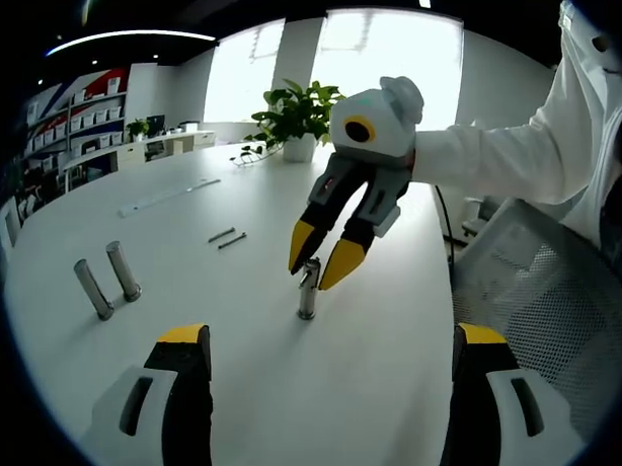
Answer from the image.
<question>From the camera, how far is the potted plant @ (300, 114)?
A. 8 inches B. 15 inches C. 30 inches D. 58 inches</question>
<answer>C. 30 inches</answer>
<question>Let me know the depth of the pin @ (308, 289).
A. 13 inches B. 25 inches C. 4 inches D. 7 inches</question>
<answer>D. 7 inches</answer>
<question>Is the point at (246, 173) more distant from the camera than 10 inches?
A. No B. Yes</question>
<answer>B. Yes</answer>
